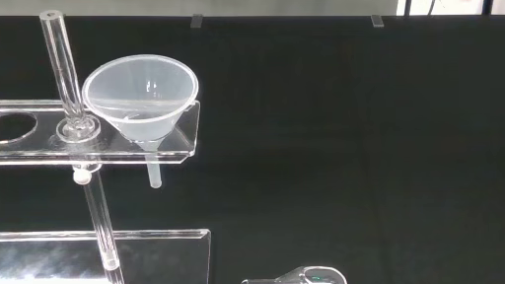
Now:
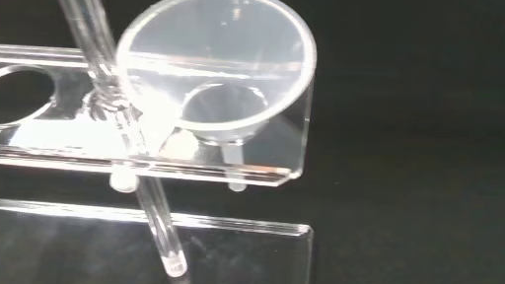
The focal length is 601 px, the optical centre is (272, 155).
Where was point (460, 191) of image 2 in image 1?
[312, 201]
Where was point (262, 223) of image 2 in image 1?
[174, 231]
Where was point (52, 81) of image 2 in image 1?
[34, 118]
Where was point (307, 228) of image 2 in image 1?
[206, 231]
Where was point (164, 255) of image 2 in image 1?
[103, 252]
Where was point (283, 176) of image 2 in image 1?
[185, 155]
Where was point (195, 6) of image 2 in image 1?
[126, 67]
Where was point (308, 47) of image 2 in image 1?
[194, 84]
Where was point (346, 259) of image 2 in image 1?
[236, 249]
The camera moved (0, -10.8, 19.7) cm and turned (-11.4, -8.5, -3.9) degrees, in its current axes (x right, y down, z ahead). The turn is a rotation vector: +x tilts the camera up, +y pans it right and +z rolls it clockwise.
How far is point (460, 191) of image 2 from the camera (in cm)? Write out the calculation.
In image 1: (312, 201)
Lens distortion: small
With the camera's turn undone = (312, 201) rotated by (11.4, 8.5, 3.9) degrees = (405, 86)
Parallax in y = 86 − 191 = -105 px
Pixels from centre = 86 − 155 = -69 px
Depth = (focal length × move down − pixels from centre × move ahead) / parallax = (601 × (-10.8) − (-69) × 19.7) / (-105) = (-6490.8 − (-1359.3)) / (-105) = -5131.5 / (-105) = 48.9 cm
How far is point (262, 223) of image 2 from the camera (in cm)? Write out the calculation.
In image 1: (174, 231)
Lens distortion: small
With the camera's turn undone = (174, 231) rotated by (11.4, 8.5, 3.9) degrees = (264, 107)
Parallax in y = 107 − 223 = -116 px
Pixels from centre = 107 − 155 = -48 px
Depth = (focal length × move down − pixels from centre × move ahead) / parallax = (601 × (-10.8) − (-48) × 19.7) / (-116) = (-6490.8 − (-945.6)) / (-116) = -5545.2 / (-116) = 47.8 cm
